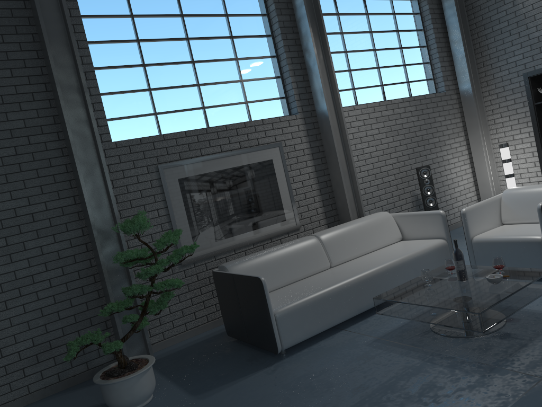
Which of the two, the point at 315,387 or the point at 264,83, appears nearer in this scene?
the point at 315,387

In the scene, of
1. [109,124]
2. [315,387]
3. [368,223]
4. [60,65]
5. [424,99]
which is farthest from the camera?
[424,99]

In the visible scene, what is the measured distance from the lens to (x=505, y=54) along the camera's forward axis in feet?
21.9

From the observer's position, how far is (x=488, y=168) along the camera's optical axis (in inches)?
274

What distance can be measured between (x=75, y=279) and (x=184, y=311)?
1.08m

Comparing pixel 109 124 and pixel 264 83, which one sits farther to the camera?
pixel 264 83

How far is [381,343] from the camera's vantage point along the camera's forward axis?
137 inches

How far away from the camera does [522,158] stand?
6.80 metres

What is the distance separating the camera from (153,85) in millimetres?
4806

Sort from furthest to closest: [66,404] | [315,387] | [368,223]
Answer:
[368,223] > [66,404] > [315,387]

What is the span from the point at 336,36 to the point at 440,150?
88.7 inches

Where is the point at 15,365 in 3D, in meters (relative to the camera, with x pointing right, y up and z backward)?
(-2.08, -1.32, -3.82)

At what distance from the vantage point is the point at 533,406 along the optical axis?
2.31 metres

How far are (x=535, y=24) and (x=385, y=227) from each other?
3.70 m

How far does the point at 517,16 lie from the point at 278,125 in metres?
3.84

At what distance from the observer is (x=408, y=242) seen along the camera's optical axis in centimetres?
491

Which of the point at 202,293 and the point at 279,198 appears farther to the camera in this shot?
the point at 279,198

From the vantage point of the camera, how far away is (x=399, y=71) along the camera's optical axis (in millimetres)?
6793

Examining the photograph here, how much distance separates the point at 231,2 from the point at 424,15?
3.26m

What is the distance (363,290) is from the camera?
4.03 m

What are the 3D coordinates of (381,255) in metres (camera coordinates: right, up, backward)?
(1.09, -0.51, -4.60)

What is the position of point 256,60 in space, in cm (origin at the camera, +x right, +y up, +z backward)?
(-16, 168, -550)

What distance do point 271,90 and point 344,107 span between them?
3.25 feet
